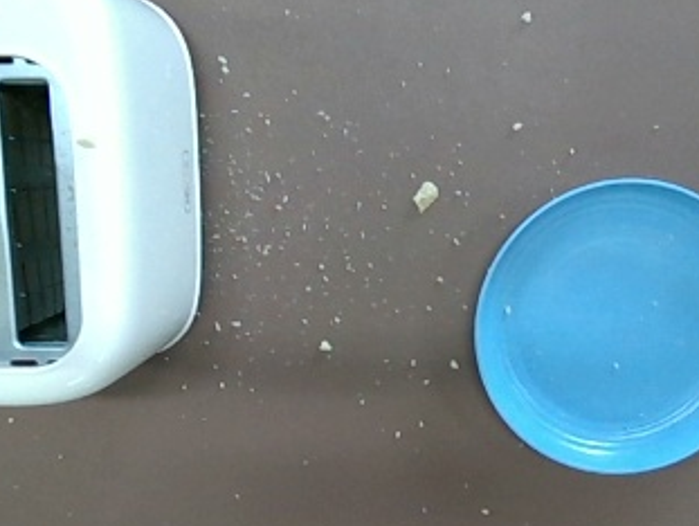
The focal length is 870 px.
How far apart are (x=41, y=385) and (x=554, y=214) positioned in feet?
1.062

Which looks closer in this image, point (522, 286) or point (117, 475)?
point (522, 286)

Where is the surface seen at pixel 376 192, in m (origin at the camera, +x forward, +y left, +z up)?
(0.583, -0.019, 0.046)

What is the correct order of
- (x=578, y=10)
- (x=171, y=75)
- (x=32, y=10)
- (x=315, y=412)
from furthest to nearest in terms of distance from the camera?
(x=315, y=412)
(x=578, y=10)
(x=171, y=75)
(x=32, y=10)

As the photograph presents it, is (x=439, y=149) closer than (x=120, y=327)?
No

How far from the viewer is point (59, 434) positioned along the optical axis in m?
0.617

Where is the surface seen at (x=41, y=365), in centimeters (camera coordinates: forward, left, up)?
(44.3, 15.3, -5.2)

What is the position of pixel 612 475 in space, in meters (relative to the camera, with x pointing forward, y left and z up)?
(0.595, -0.186, -0.150)

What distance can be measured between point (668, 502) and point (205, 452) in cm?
33.0

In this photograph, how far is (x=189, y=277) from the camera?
1.830 feet

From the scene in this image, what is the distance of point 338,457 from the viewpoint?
60.7 centimetres

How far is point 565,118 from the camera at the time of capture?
570 millimetres

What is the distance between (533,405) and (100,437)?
0.302m

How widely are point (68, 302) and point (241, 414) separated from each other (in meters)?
0.201

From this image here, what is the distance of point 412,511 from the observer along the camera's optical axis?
608 millimetres

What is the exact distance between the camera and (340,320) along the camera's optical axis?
0.595m

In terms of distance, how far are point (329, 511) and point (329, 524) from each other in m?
0.010

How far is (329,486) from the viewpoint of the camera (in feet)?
2.000

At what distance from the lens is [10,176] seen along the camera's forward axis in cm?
44.2

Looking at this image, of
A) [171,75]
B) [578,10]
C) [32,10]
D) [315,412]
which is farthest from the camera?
[315,412]

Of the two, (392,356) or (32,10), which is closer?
(32,10)

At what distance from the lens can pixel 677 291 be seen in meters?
0.570

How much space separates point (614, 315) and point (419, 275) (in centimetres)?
13.5
